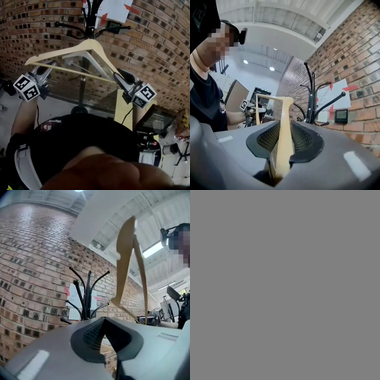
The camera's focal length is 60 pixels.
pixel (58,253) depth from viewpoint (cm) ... 62.2
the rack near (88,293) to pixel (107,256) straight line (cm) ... 120.2
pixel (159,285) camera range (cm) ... 264.2
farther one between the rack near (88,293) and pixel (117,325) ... rack near (88,293)
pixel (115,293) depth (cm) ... 86.3
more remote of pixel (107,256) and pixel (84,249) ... pixel (107,256)
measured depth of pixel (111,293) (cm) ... 82.2
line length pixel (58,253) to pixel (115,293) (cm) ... 91.4
